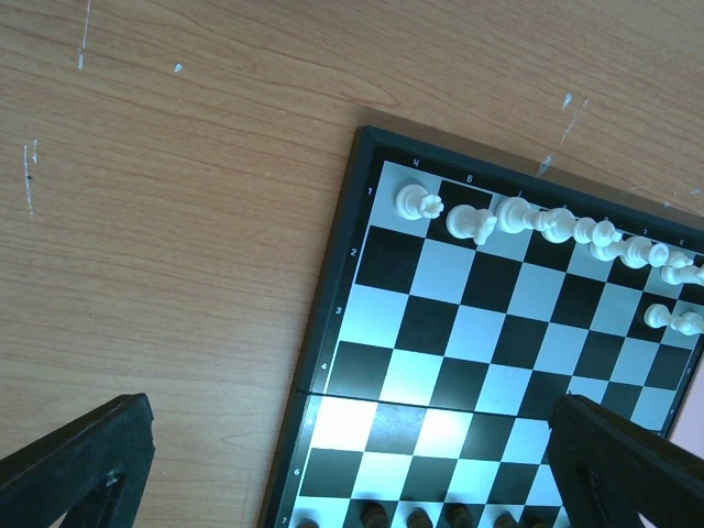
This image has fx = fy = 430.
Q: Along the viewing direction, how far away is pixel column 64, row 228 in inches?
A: About 7.8 in
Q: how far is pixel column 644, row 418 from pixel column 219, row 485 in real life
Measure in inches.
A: About 11.4 in
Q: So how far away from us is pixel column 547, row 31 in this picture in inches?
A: About 9.3 in
